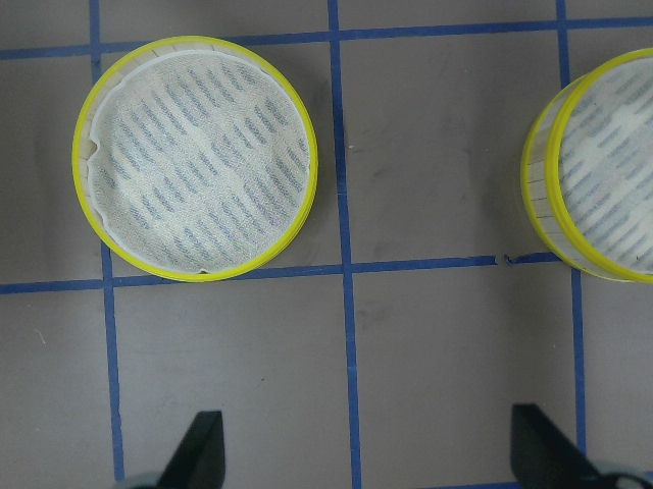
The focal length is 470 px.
(1) distance camera the point at column 542, row 93
[centimeters] Just the number.
Solution: 48.8
(2) Determine whether the point at column 194, row 359 is located at a distance greater than 20 centimetres from the camera.
Solution: yes
(3) Does the point at column 453, row 160 sit beyond the 70 centimetres mark from the camera?
Solution: no
(4) distance from the point at column 542, row 93 to the point at column 453, row 160 (centimeters)? Just the number.
Solution: 11.7
(5) i need the depth for the point at column 434, row 196
[centimeters] Just the number.
Solution: 48.6
(6) Check whether the distance from the camera to the point at column 256, row 301 exceeds 81 centimetres.
Solution: no
